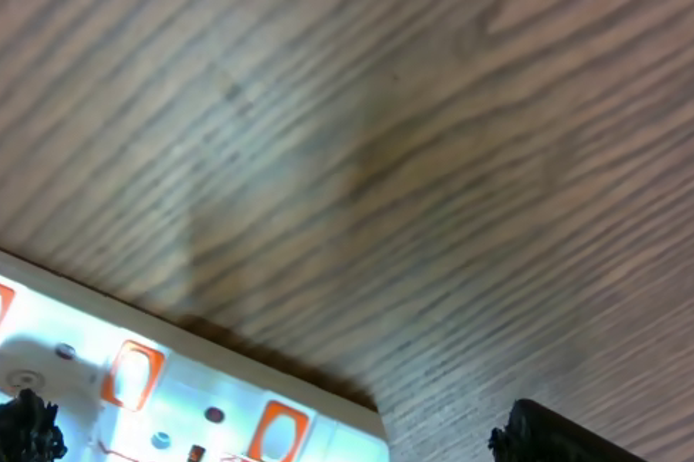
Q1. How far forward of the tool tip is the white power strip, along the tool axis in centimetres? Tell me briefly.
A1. Estimated 4.5 cm.

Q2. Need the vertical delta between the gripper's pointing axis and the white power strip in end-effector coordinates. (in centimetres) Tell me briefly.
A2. 4.9 cm down in the tool frame.

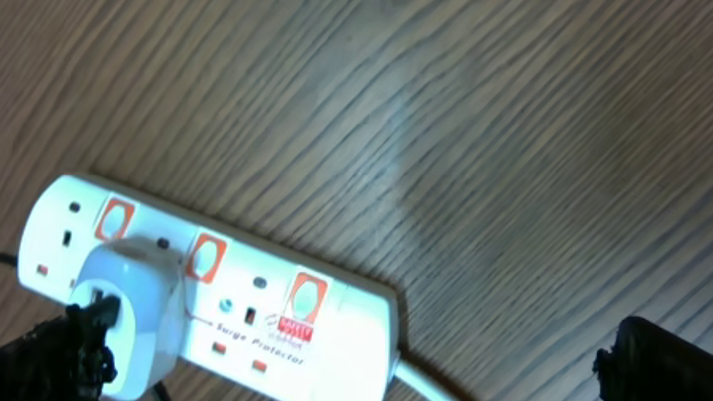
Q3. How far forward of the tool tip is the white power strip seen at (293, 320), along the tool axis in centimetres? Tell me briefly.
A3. Estimated 11.4 cm.

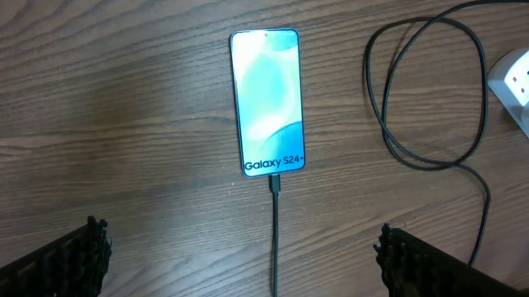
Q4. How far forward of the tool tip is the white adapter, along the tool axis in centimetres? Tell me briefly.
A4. Estimated 29.3 cm.

